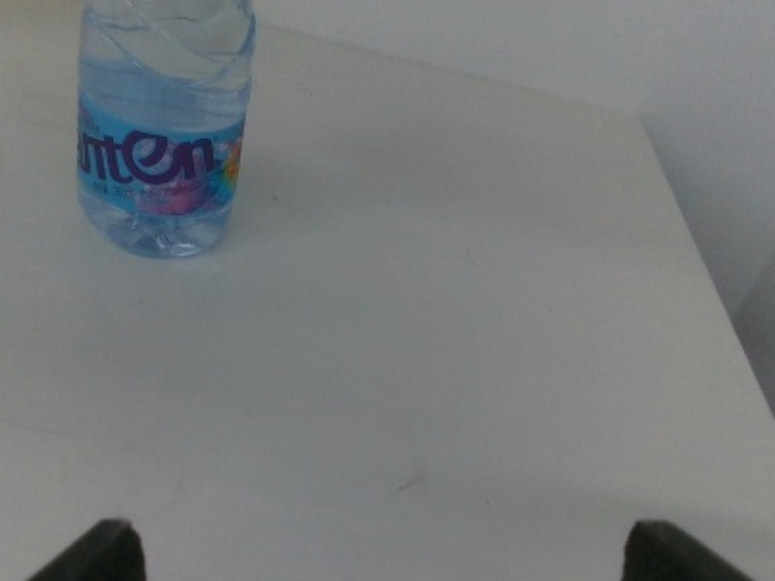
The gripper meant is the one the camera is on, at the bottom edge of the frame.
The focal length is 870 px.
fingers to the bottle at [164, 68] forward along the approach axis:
9.4 in.
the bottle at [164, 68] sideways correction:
Left: 2.9 in.
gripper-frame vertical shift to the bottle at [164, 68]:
Up: 2.2 in.
